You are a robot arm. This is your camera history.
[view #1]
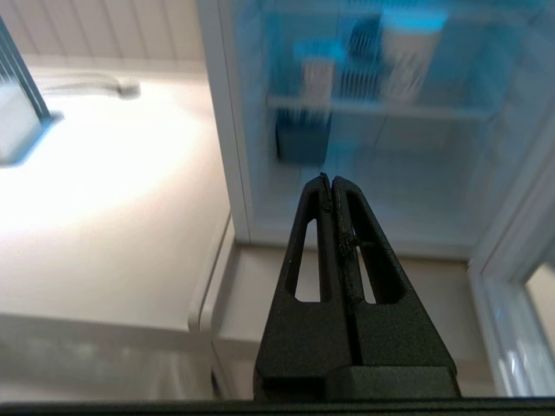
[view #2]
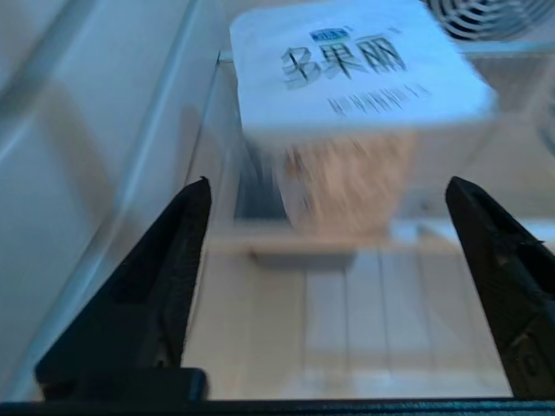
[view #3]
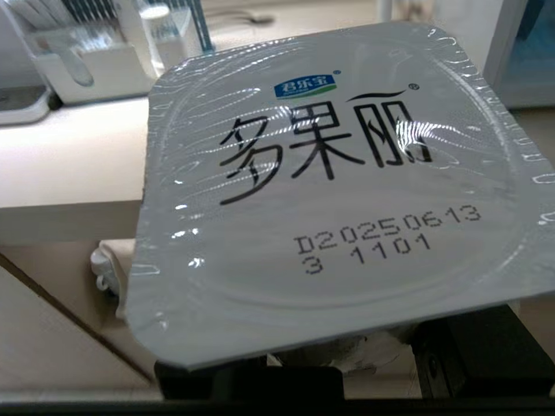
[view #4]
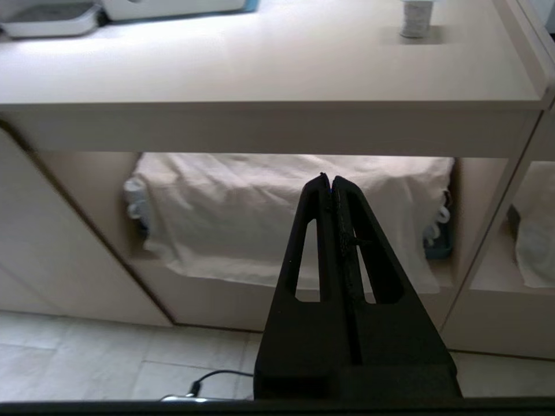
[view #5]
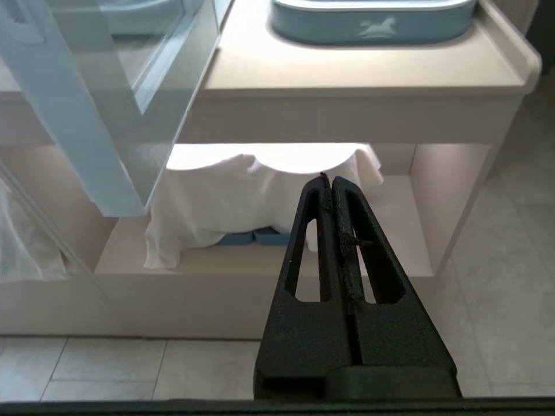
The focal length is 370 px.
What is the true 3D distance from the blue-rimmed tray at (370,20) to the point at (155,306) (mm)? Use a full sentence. The distance of the blue-rimmed tray at (370,20) from the point at (155,306) is about 862 millimetres.
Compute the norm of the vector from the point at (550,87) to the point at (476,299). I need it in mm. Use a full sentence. The point at (550,87) and the point at (476,299) are 1420 millimetres apart.
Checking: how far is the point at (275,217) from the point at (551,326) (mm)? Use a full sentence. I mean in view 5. A straight line from the point at (275,217) to the point at (551,326) would be 1012 millimetres long.
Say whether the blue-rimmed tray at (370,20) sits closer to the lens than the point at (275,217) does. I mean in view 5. Yes
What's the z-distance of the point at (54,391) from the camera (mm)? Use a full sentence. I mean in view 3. The estimated depth of the point at (54,391) from the camera is 1299 millimetres.
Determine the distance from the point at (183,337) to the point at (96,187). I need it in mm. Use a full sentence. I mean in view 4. Going straight from the point at (183,337) to the point at (96,187) covers 631 millimetres.
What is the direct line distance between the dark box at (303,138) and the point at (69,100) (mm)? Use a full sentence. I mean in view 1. The 3D distance between the dark box at (303,138) and the point at (69,100) comes to 642 millimetres.
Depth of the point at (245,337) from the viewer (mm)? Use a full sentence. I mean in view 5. The point at (245,337) is at a depth of 1161 millimetres.
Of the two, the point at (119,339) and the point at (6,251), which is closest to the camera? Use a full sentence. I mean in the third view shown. Looking at the point at (119,339) and the point at (6,251), the camera sits closer to the point at (6,251).
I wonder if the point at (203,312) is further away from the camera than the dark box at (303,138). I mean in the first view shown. No
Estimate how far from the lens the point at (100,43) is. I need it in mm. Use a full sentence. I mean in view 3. From the lens, the point at (100,43) is about 709 millimetres away.
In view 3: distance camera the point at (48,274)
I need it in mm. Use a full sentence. The estimated depth of the point at (48,274) from the camera is 814 millimetres.
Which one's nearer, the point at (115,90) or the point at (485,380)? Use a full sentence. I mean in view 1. In the comparison between the point at (115,90) and the point at (485,380), the closer to the camera is the point at (485,380).
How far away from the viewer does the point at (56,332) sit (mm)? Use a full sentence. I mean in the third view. Judging by eye, the point at (56,332) is 931 millimetres from the camera.
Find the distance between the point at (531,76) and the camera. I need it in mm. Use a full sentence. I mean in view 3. Looking through the camera, the point at (531,76) is about 550 millimetres away.
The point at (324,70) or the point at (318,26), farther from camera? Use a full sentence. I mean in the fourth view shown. As for the point at (324,70) and the point at (318,26), the farther away is the point at (318,26).
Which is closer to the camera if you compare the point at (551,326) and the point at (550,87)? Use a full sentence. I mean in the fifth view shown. Comparing how far the point at (551,326) and the point at (550,87) are from the camera, the nearer is the point at (551,326).
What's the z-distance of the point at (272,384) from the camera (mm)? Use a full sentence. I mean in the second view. The camera sees the point at (272,384) at a depth of 260 millimetres.
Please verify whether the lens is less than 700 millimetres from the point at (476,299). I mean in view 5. No
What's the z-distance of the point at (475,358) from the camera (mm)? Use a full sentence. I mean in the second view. The point at (475,358) is at a depth of 250 millimetres.
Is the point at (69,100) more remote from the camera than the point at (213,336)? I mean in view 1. Yes
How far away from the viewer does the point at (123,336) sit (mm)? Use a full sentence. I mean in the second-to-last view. The distance from the camera to the point at (123,336) comes out to 1305 millimetres.
